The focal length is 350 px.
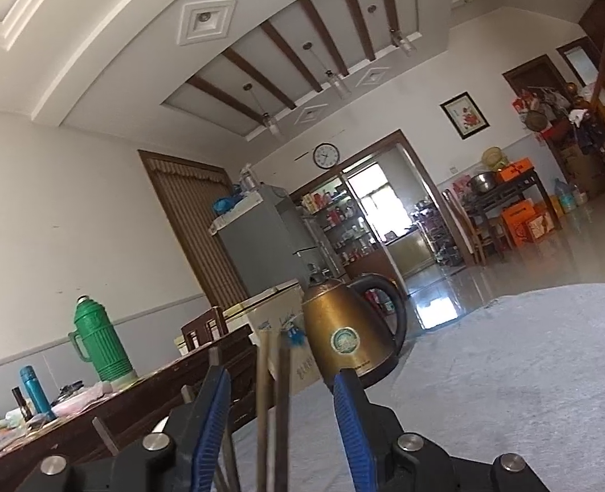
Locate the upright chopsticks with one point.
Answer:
(281, 442)

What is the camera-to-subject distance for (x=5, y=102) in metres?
1.509

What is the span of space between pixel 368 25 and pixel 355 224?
98.49 inches

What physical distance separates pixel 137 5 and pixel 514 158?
4238mm

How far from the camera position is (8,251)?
4.212ft

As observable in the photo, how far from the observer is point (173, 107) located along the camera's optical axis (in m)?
2.733

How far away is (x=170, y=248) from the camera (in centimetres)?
252.9

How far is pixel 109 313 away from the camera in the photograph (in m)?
1.728

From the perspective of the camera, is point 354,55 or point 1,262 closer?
point 1,262

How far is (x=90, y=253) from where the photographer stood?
1804 mm

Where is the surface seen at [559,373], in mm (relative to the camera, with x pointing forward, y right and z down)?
(288, 285, 128)

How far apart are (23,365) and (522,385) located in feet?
5.542

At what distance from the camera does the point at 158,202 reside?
2.682 meters

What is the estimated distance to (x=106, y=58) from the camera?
5.755ft

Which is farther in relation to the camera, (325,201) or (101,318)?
(325,201)

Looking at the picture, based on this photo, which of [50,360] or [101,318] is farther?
[50,360]

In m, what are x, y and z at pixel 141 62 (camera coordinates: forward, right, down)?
(2.009, -1.075, -1.307)

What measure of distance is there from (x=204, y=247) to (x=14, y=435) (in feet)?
8.207
